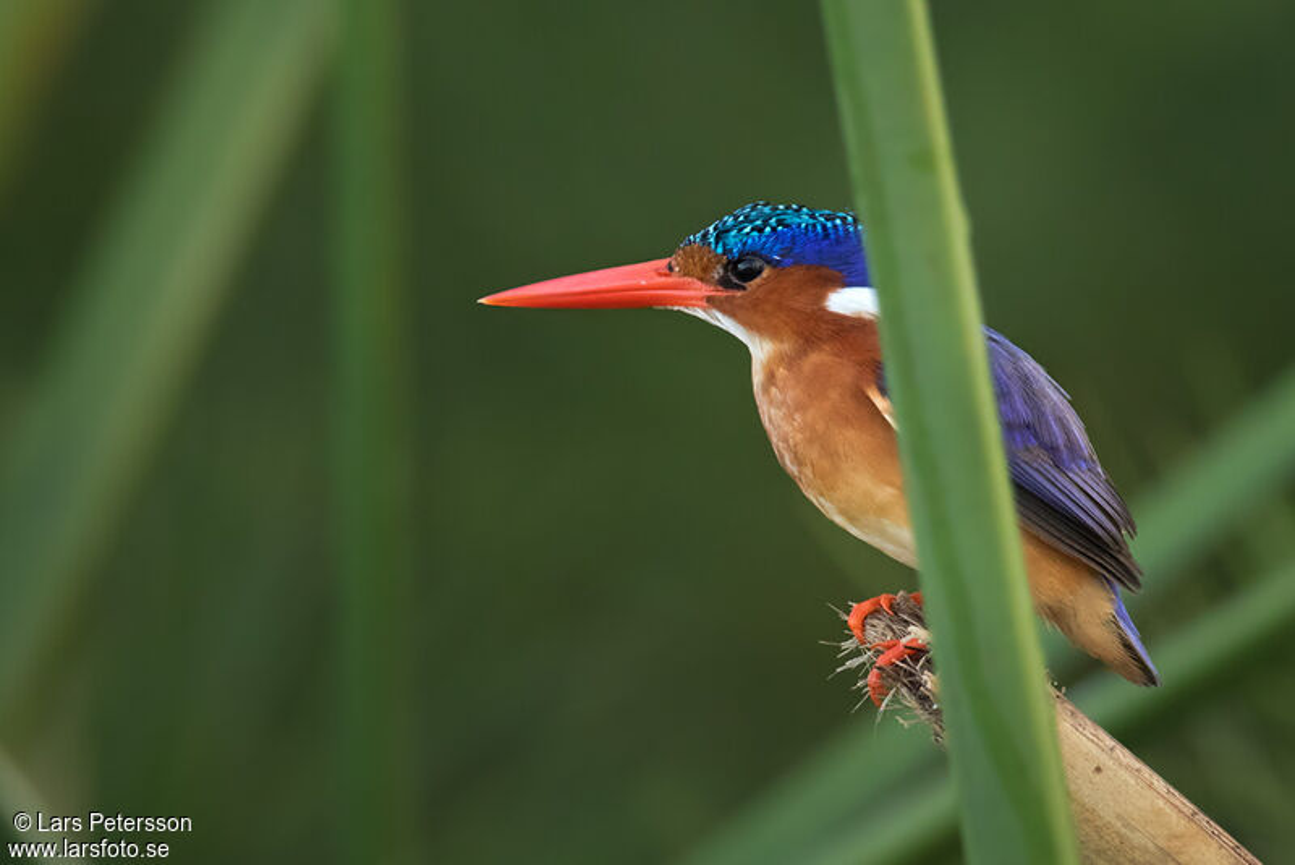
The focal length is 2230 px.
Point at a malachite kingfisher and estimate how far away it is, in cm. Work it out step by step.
Pixel: (855, 420)
Edge pixels: (675, 255), (1156, 673)
Span in pixels = √((1156 - 675)² + (673 - 255)²) = 637 px
Real span ≈ 9.2 cm
Distance from the camera = focal length × real span / span in pixels = 2230 × 9.2 / 637 = 32.2 cm
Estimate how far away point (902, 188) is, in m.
0.223
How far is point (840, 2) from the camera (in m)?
0.224
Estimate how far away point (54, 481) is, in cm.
42.1
